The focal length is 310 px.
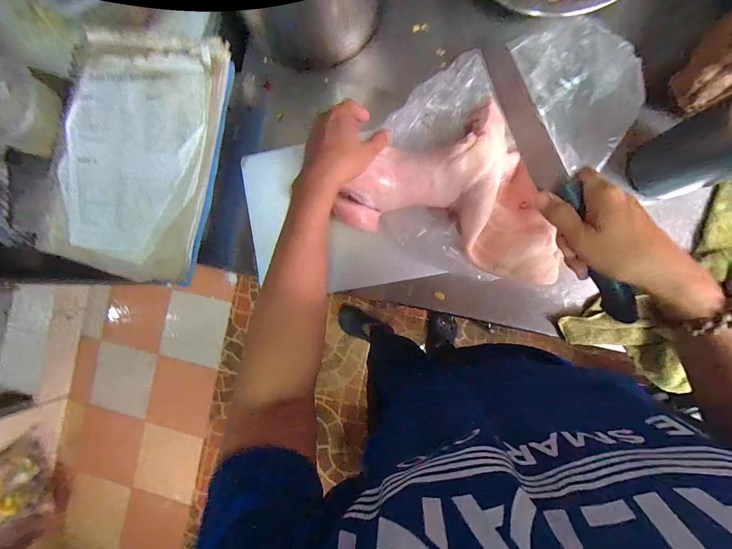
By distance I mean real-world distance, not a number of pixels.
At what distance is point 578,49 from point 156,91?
20.45 inches

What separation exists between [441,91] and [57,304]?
182.0 cm

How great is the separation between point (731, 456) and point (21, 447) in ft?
6.24

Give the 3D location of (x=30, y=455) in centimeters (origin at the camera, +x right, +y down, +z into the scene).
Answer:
(-129.6, 70.0, 118.8)

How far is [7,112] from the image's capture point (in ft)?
1.36

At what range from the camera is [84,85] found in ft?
1.42

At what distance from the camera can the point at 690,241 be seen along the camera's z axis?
385 mm

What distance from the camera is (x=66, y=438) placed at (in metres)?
1.32

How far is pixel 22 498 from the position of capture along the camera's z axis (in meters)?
1.10

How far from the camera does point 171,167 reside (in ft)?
1.34

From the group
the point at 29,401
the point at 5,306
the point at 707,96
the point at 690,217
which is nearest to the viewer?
the point at 707,96

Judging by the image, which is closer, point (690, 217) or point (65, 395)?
point (690, 217)

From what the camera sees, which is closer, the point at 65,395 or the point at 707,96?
the point at 707,96

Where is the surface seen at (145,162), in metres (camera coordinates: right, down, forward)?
(-0.296, -0.150, 0.412)

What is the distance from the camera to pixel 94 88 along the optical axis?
426 mm

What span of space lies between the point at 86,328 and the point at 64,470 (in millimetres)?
592

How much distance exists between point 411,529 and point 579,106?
461mm

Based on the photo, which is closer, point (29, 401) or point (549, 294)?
point (549, 294)

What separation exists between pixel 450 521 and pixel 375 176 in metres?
0.32

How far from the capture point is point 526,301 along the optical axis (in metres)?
0.41

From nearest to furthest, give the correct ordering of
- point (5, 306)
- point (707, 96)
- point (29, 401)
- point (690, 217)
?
point (707, 96)
point (690, 217)
point (29, 401)
point (5, 306)

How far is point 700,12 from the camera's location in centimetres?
42.5

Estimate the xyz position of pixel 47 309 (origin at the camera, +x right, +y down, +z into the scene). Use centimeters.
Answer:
(-141.1, 15.6, 136.4)
